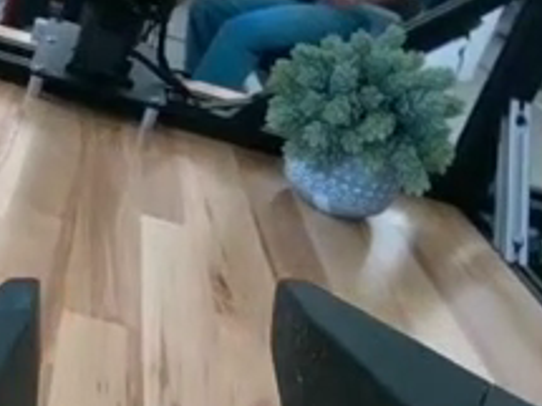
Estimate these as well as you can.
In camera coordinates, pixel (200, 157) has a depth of 71.2 centimeters.
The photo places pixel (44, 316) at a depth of 41.3 centimeters.
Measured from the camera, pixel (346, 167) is 65.8 centimeters away.
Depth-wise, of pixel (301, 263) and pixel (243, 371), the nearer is pixel (243, 371).
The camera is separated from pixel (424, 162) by 65.4 centimeters.
